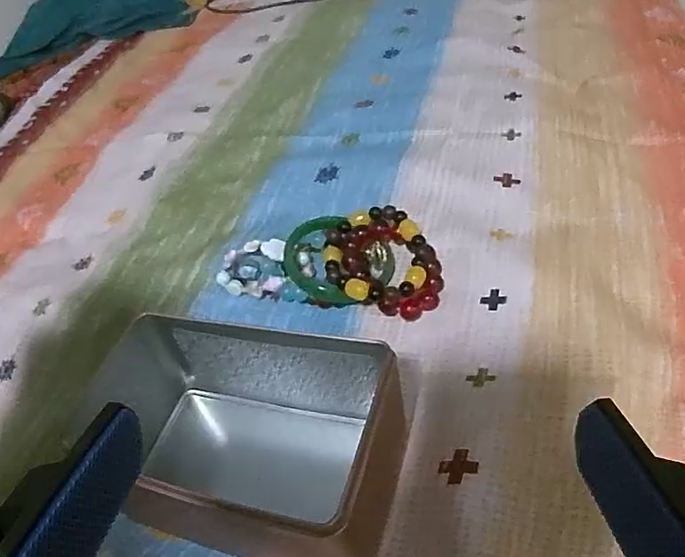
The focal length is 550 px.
Query: Can you tell if the point at [203, 182] is closer to the camera than the point at [399, 399]? Yes or no?
Result: No.
Query: i need the depth for the point at [544, 149]
Result: About 40.3cm.
Query: Which one is less deep in the scene, the point at [263, 280] or the point at [179, 374]?
Result: The point at [179, 374].
Query: In this image, which is closer: the point at [519, 472] or the point at [479, 262]?
Result: The point at [519, 472].
